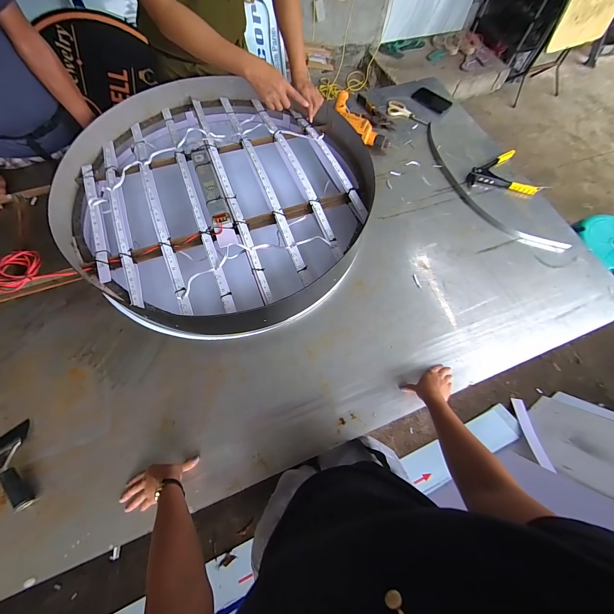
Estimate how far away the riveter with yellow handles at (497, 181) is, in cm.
107.3
